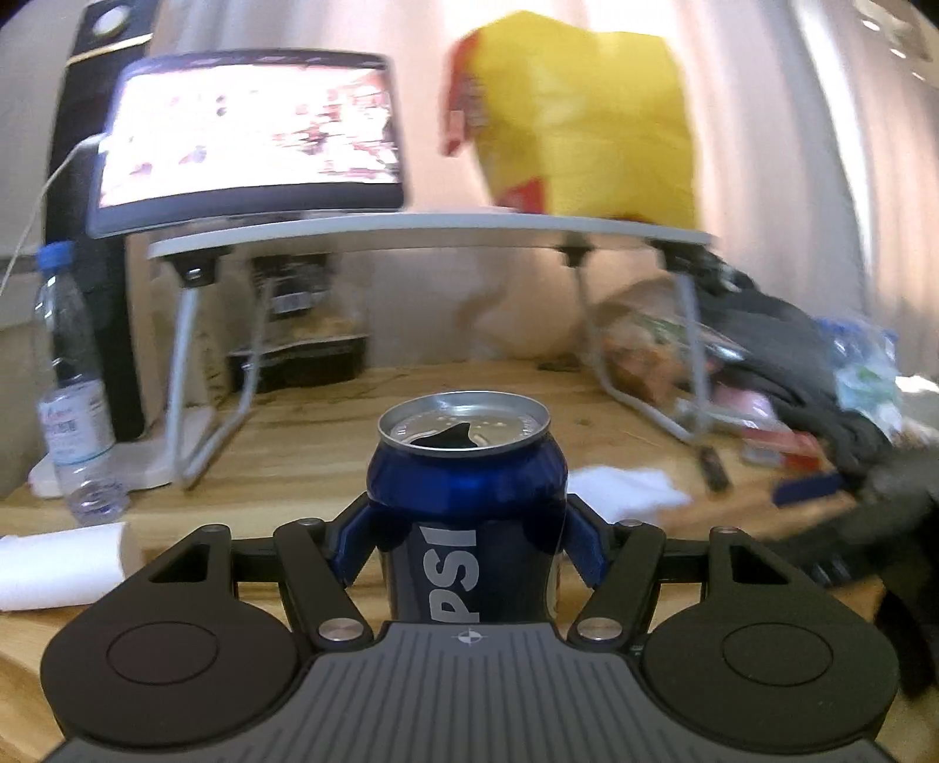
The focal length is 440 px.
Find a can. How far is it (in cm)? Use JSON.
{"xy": [468, 472], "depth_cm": 10.5}
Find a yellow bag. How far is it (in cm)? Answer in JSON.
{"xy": [575, 122], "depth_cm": 30.6}
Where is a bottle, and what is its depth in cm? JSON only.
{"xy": [102, 499], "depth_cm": 25.2}
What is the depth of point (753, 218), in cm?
73.1
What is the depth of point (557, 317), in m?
0.78
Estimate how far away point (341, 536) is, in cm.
10.1
